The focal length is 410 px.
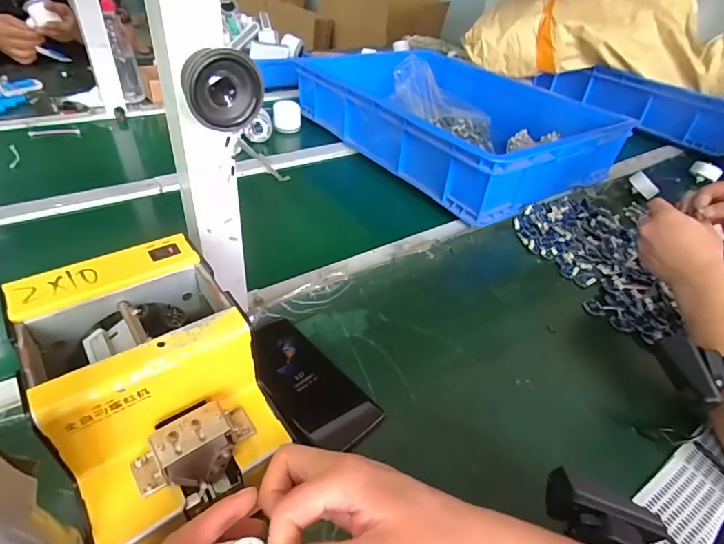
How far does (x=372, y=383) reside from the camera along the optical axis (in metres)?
0.42

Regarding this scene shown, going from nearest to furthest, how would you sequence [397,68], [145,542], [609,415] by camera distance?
[145,542] → [609,415] → [397,68]

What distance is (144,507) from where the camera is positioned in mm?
247

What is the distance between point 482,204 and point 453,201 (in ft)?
0.19

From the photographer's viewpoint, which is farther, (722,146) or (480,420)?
(722,146)

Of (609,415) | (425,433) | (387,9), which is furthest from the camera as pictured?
(387,9)

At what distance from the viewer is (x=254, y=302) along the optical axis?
48.8 cm

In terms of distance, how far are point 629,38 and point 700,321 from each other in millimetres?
961

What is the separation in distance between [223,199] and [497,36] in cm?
106.9

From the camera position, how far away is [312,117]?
3.117ft

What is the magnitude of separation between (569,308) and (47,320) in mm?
558

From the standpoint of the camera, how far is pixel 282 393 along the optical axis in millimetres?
398

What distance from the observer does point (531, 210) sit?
0.69 metres

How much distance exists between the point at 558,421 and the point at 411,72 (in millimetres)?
778

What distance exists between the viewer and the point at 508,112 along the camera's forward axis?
955 mm

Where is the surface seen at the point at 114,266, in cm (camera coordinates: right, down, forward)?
(-18.1, -0.4, 30.3)

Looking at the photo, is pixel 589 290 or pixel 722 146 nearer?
pixel 589 290

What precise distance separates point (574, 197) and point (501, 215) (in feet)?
0.58

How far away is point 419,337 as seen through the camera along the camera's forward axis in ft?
1.58

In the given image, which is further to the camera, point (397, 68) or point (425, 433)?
point (397, 68)

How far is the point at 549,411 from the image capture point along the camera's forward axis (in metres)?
0.42

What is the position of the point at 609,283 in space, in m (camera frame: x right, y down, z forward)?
(0.345, 0.016, 0.577)

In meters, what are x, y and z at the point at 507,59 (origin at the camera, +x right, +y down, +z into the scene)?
(0.408, -0.596, 1.159)
